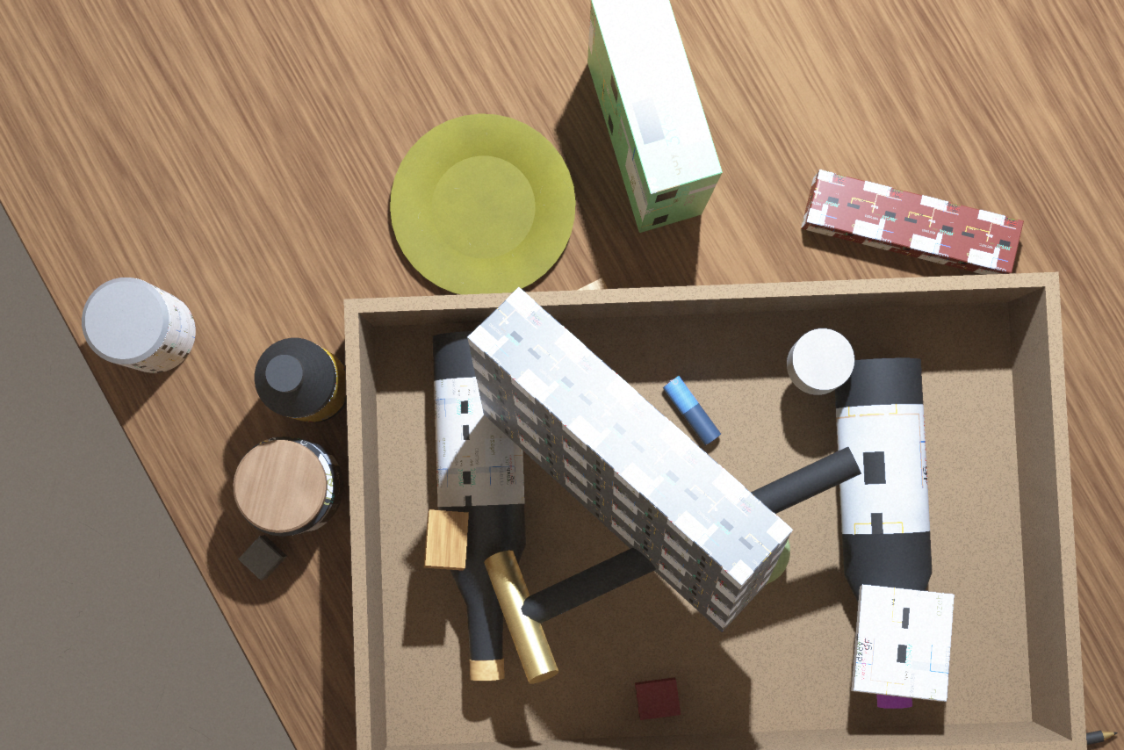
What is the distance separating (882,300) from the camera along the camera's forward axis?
4.775ft

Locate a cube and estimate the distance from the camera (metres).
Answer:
(262, 557), 1.468 metres

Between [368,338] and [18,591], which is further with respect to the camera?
[18,591]

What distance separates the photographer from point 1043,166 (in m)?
1.52

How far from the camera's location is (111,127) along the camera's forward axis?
1.52 meters

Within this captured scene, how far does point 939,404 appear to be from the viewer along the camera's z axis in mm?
1502

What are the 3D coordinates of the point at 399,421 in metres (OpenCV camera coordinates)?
(-0.147, 0.042, 1.502)

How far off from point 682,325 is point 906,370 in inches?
8.12

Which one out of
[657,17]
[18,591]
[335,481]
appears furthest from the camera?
[18,591]

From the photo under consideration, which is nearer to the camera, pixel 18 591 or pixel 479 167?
pixel 479 167

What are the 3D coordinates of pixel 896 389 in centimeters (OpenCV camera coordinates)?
(28.7, 1.2, 142.8)

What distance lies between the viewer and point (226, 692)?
2.24 metres

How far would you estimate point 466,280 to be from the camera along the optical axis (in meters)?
1.50

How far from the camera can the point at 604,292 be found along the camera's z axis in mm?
1392

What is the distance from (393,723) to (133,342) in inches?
16.04

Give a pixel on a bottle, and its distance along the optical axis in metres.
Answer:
(301, 380), 1.347 metres

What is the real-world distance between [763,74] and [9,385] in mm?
1233

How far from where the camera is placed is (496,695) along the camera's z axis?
148.4cm

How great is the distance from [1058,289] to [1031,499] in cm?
19.3
